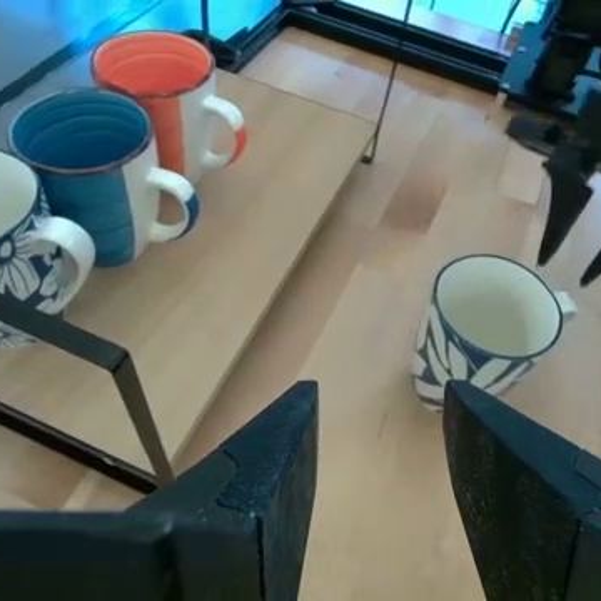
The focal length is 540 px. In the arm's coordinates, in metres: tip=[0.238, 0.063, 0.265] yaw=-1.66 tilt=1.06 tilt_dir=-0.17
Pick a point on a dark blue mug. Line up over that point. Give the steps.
Dark blue mug: pixel (80, 136)
Going straight down, the gripper lands: below the image
Gap right in the image: about -0.168 m
Gap up in the image: about 0.279 m
Image right, in the arm's axes = (cos(yaw), sin(yaw)) = (cos(-1.66), sin(-1.66)) = (-0.089, -0.996)
Image up, in the arm's axes = (-sin(yaw), cos(yaw)) = (0.996, -0.089)
Move = gap right * image right + gap up * image up = -0.168 * (-0.089, -0.996) + 0.279 * (0.996, -0.089) = (0.293, 0.142) m
New position = tip + move = (0.238, 0.063) + (0.293, 0.142) = (0.531, 0.205) m
Length of the move = sqrt(0.293^2 + 0.142^2) = 0.326 m
Lined up already (within 0.02 m)? 0.326 >= 0.02, so no
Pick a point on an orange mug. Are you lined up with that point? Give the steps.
Orange mug: pixel (151, 65)
Going straight down, the gripper lands: below the image
Gap right in the image: about -0.133 m
Gap up in the image: about 0.353 m
Image right, in the arm's axes = (cos(yaw), sin(yaw)) = (cos(-1.66), sin(-1.66)) = (-0.089, -0.996)
Image up, in the arm's axes = (-sin(yaw), cos(yaw)) = (0.996, -0.089)
Move = gap right * image right + gap up * image up = -0.133 * (-0.089, -0.996) + 0.353 * (0.996, -0.089) = (0.363, 0.101) m
New position = tip + move = (0.238, 0.063) + (0.363, 0.101) = (0.601, 0.164) m
Length of the move = sqrt(0.363^2 + 0.101^2) = 0.377 m
Lined up (within 0.02 m)? 0.377 >= 0.02, so no
